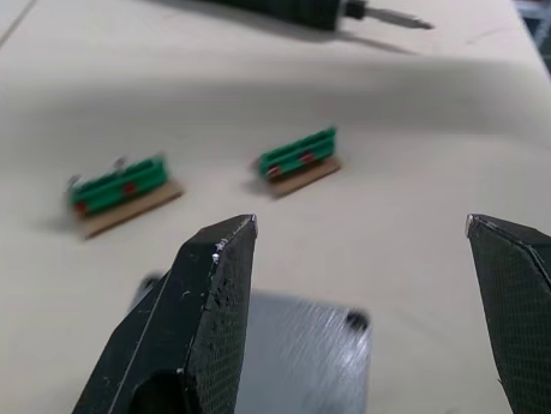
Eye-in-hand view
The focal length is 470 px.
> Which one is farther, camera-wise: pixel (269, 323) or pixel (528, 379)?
pixel (269, 323)
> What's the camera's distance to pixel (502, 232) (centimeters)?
8.2
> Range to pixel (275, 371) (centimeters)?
14.3
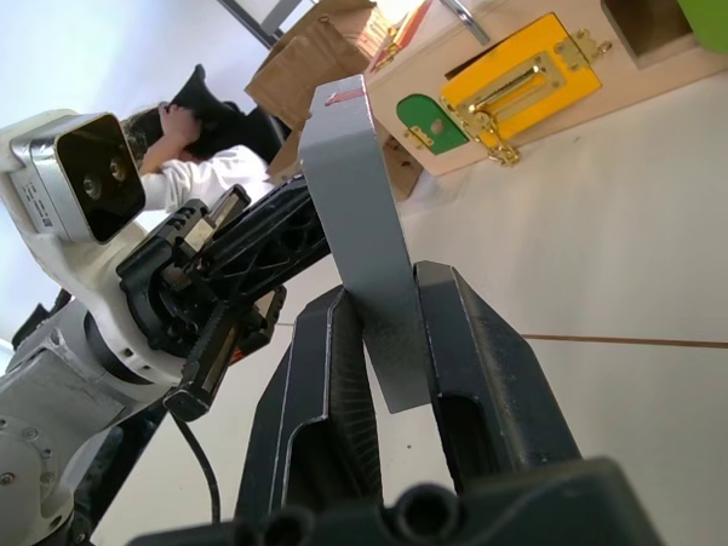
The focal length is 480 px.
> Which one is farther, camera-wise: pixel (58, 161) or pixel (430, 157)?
pixel (430, 157)
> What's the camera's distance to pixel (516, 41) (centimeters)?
39.5
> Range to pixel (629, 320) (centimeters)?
27.1
